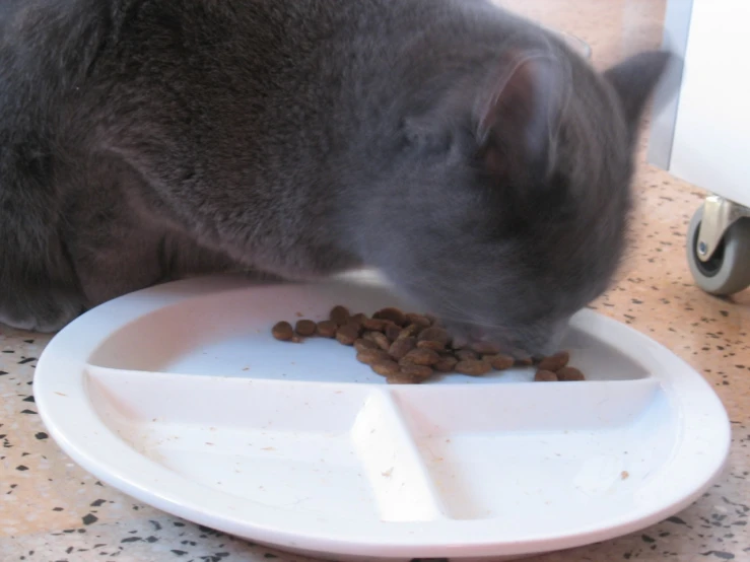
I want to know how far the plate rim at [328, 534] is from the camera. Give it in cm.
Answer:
Roughly 47.1 cm
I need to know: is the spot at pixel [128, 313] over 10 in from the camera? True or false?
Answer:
True
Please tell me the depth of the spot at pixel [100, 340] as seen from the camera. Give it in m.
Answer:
Roughly 0.624 m
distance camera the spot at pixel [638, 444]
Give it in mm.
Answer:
Roughly 585 mm
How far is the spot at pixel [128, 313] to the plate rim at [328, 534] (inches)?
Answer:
Roughly 8.8 in
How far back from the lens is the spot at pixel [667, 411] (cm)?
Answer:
Roughly 59.1 cm
